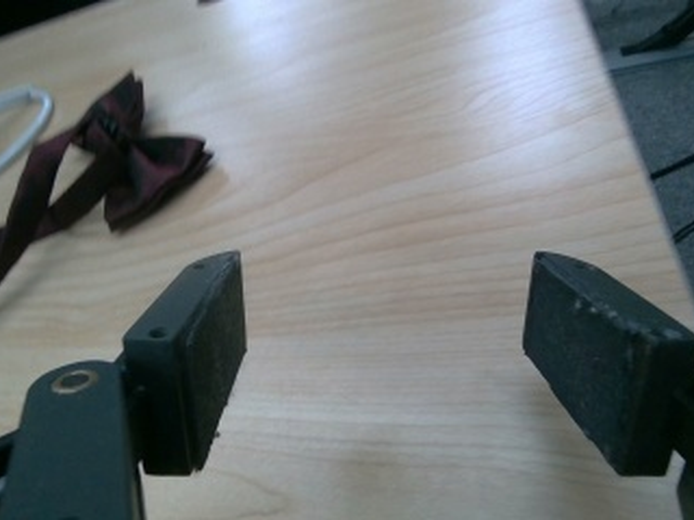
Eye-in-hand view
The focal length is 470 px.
Q1. What's the camera depth reading for pixel <519, 44>? No need to be exact. Use a full sentence.
A1. Pixel <519, 44> sits 21cm from the camera.

Q2. what depth is pixel <83, 235> at
No need to be exact. Use a full sentence.
A2. The picture puts pixel <83, 235> at a depth of 22cm.

Q3. Tell me the distance between the camera and pixel <328, 219>. No need to be exact. Use a full sentence.
A3. Pixel <328, 219> lies at roughly 18cm from the camera.

Q4. From this vantage point, how far off is pixel <456, 55>? No need to be exact. Use a full sentence.
A4. By my estimate, pixel <456, 55> is 22cm from the camera.

